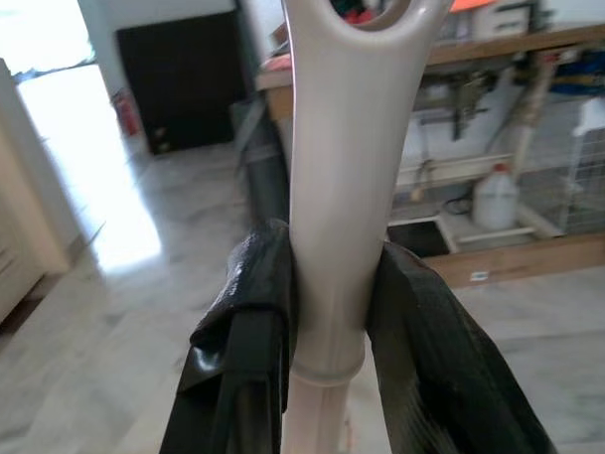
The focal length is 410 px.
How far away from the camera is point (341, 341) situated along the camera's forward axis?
9.0cm

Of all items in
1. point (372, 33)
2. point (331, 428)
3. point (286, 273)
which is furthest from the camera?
point (331, 428)

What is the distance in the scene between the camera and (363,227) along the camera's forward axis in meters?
0.08

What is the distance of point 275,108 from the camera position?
1.08m

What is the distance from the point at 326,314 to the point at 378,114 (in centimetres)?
4.1

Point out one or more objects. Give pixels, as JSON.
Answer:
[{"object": "white jug", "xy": [496, 199]}]

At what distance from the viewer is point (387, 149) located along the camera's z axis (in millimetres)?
76

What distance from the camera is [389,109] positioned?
0.234 ft

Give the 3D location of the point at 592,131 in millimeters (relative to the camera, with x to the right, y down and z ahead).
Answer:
(849, -279, 1192)

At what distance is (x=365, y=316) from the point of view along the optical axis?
0.09 meters

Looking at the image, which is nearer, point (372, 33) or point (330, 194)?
point (372, 33)

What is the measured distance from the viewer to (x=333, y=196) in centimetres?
7.8

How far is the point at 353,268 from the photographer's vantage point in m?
0.08

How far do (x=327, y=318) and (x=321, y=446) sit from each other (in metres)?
0.07

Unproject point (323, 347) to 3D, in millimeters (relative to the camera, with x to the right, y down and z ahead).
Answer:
(5, 26, 89)

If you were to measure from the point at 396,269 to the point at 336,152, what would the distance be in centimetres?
2.6

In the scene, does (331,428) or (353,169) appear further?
(331,428)
